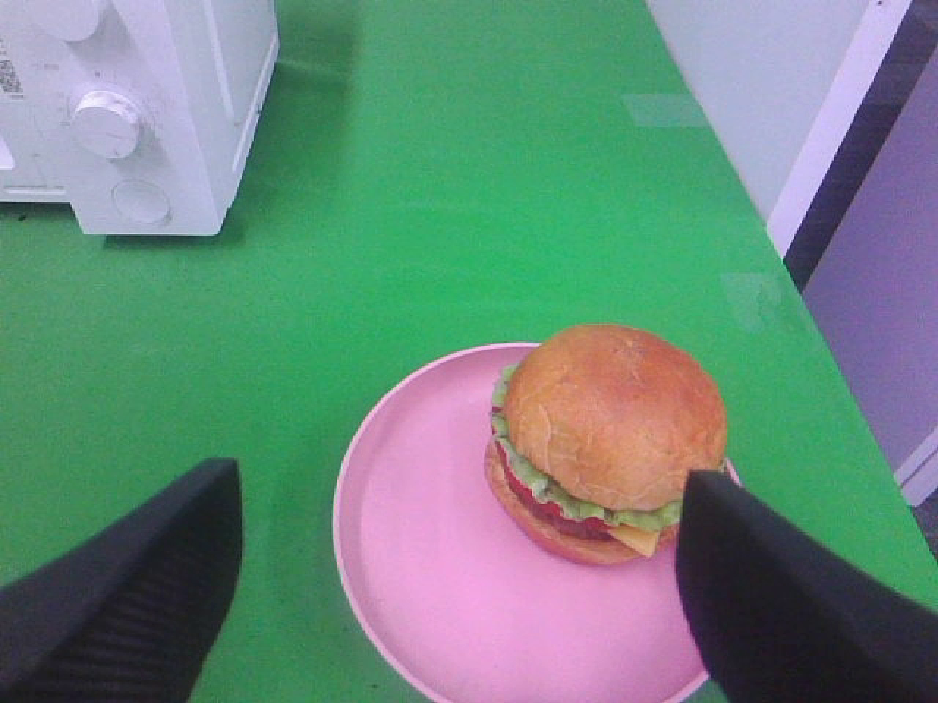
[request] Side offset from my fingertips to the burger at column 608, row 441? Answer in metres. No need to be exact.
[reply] 0.06m to the right
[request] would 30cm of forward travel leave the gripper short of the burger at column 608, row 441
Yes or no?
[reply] no
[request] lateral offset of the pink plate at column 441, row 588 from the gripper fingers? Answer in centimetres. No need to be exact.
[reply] 1cm to the left
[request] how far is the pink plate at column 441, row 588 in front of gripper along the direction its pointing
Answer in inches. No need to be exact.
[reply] about 7in
